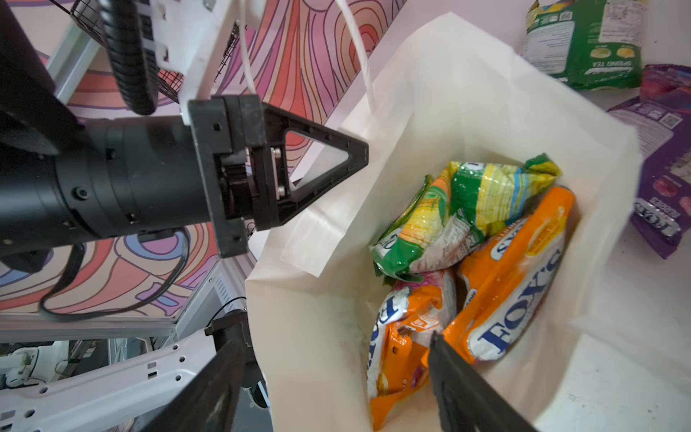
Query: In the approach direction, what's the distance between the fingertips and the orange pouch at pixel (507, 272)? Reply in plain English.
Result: Estimated 7.6 cm.
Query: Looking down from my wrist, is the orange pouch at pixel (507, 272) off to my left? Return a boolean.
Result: False
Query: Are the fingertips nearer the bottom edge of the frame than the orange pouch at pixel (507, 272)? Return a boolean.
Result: True.
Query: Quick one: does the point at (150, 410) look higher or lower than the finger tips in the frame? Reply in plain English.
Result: In the frame, the point at (150, 410) appears lower than the finger tips.
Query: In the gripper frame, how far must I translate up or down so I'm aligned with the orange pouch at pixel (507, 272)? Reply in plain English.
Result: Move 2.3 cm down.
